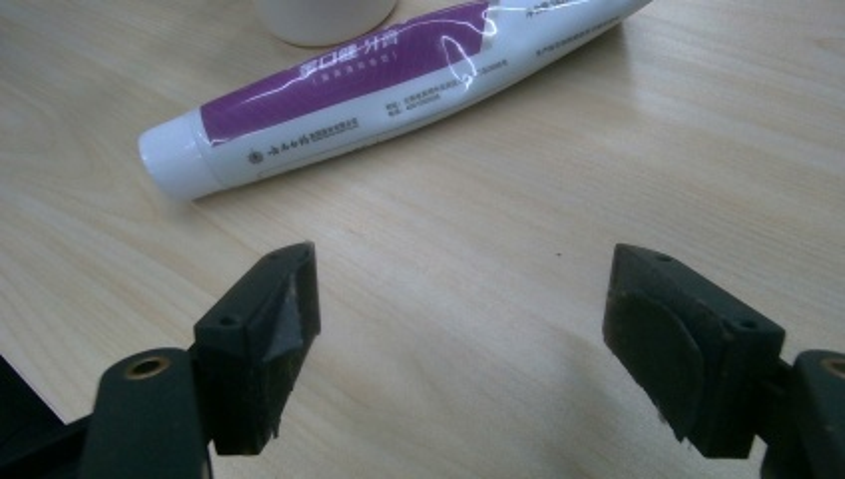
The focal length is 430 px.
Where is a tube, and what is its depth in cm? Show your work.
Pixel: (379, 86)
Edge pixels: (377, 33), (413, 128)
Apparent size = sqrt((413 - 377)**2 + (128 - 33)**2) = 102 px
Real size ~ 3.5 cm
Distance = focal length * real size / apparent size = 430 * 3.5 / 102 = 14.8 cm
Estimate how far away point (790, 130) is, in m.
0.148
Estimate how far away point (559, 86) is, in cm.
17.0
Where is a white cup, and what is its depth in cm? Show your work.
Pixel: (309, 22)
Edge pixels: (264, 22), (379, 22)
Apparent size = 379 - 264 = 115 px
Real size ~ 5.3 cm
Distance = focal length * real size / apparent size = 430 * 5.3 / 115 = 19.8 cm
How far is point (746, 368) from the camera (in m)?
0.061
